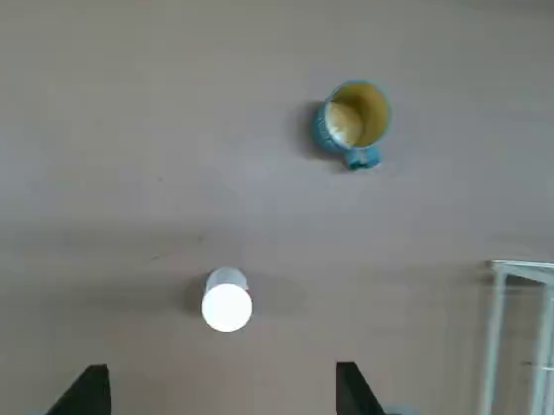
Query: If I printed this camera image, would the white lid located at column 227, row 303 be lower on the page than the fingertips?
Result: No.
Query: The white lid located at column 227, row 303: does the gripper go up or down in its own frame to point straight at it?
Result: Down.
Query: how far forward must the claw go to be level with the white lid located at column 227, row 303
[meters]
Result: Approx. 0.267 m.
